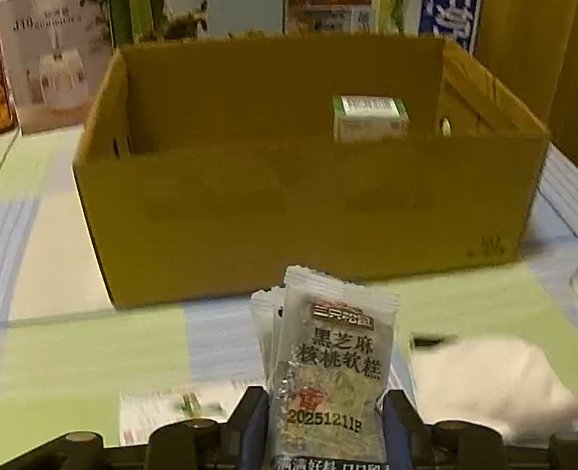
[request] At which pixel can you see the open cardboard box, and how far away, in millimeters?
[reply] [314, 185], 354 mm
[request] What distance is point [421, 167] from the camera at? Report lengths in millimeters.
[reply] It's roughly 357 mm from the lens.
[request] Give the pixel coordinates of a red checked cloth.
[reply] I can't find the red checked cloth in this picture.
